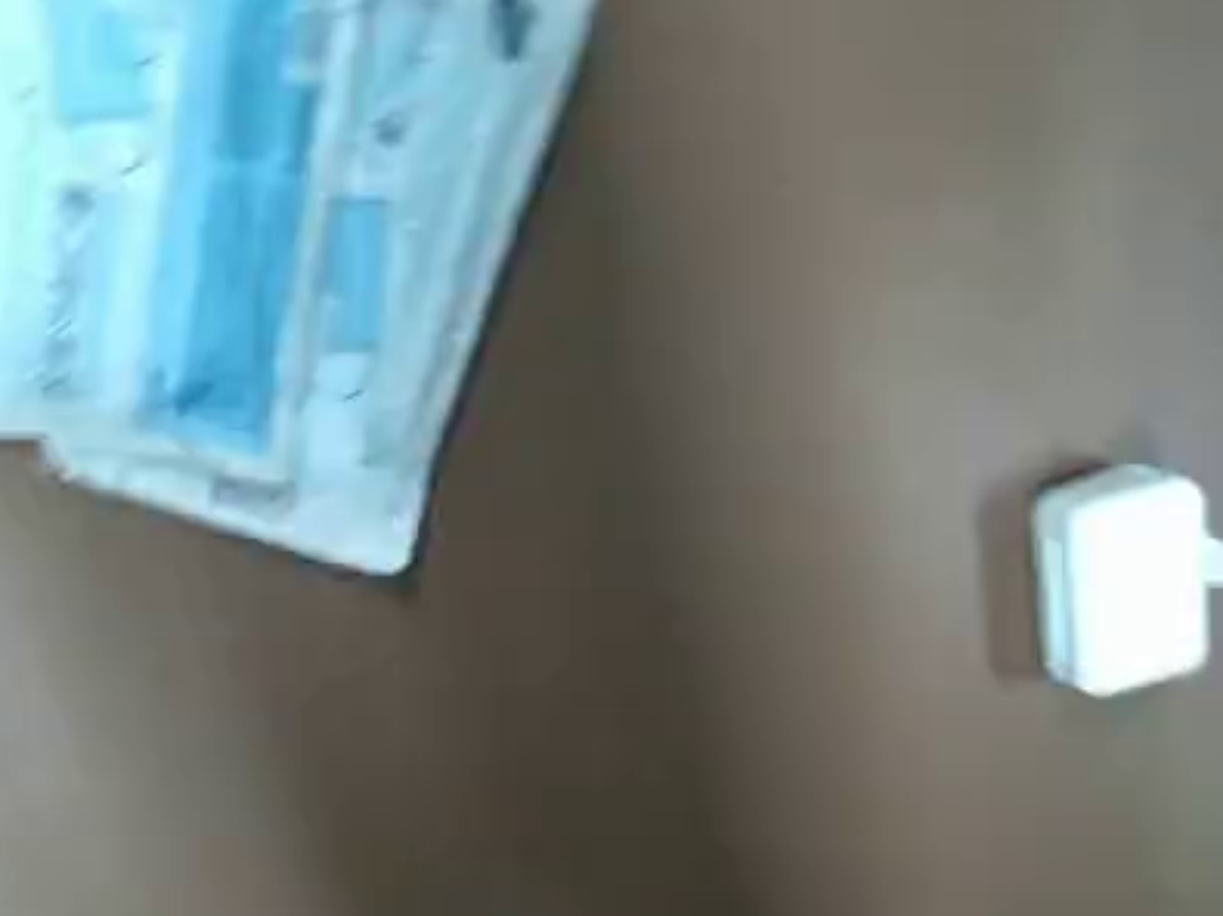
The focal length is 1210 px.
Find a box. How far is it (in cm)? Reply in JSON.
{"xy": [1119, 577], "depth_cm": 60.1}
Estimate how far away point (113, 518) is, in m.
0.458
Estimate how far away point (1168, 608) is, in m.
0.611
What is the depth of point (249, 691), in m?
0.494
